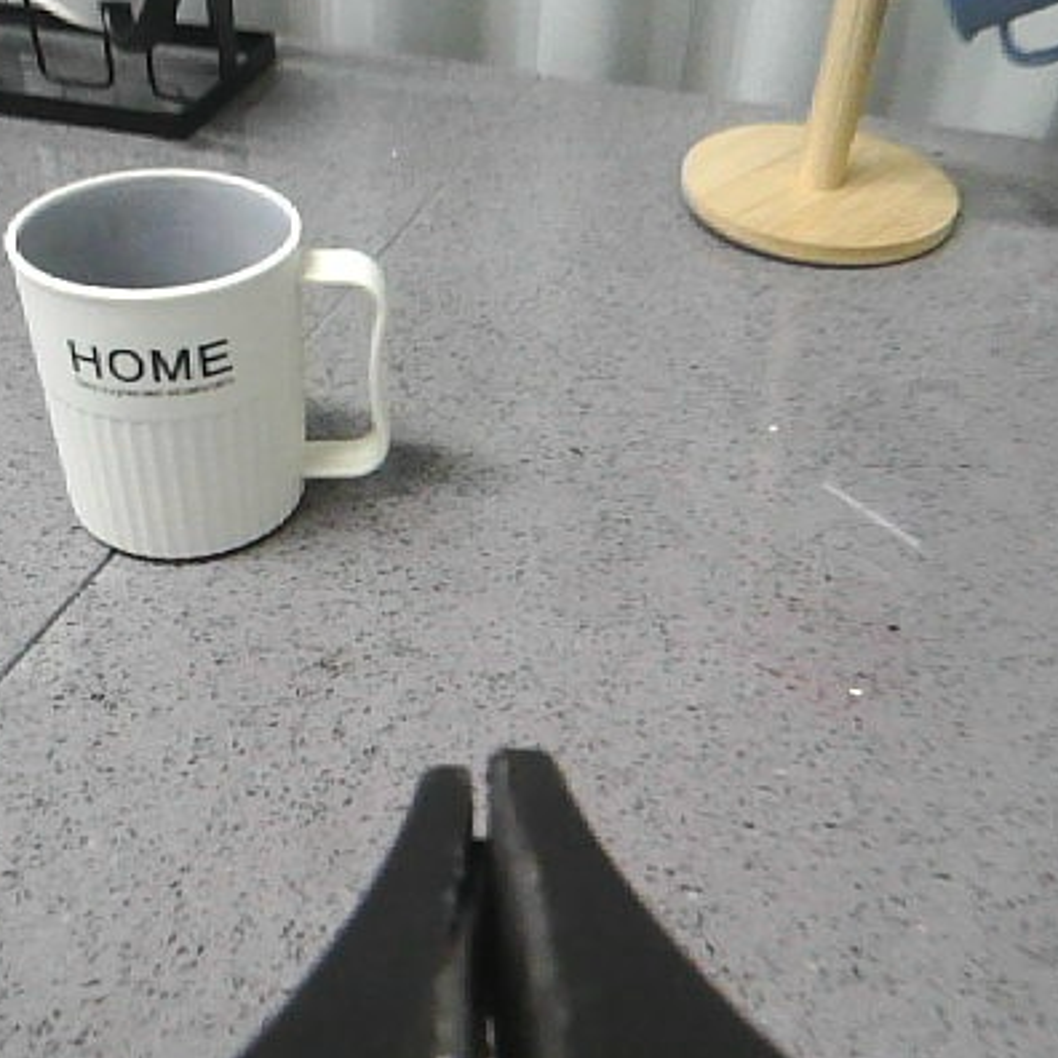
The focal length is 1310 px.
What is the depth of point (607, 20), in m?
0.76
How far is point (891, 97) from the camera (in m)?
0.75
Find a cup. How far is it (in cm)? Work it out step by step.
Pixel: (161, 468)
Opposite edges: (170, 169), (264, 536)
Size in the image = sqrt((264 - 170)^2 + (536 - 169)^2) = 379 px
Physical size ≈ 11.7 cm
Depth = focal length * physical size / size in the image = 1310 * 11.7 / 379 = 40.4 cm
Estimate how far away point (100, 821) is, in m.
0.33
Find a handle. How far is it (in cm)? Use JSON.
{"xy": [332, 460], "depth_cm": 43.1}
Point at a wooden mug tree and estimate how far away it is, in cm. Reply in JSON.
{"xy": [821, 193], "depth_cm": 60.7}
